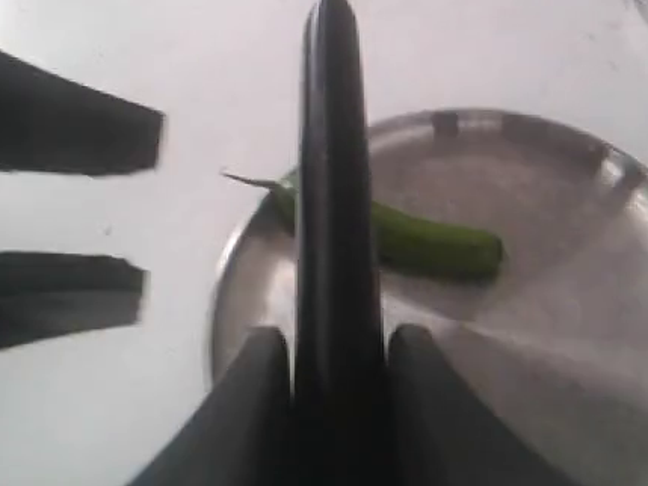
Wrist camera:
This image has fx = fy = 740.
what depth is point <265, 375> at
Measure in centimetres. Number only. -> 9.7
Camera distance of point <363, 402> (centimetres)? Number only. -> 10.0
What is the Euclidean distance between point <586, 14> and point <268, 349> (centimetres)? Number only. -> 49.1
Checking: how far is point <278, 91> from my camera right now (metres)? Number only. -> 0.525
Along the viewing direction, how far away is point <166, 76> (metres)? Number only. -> 0.547
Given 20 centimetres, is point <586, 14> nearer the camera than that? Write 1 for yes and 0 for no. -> 0
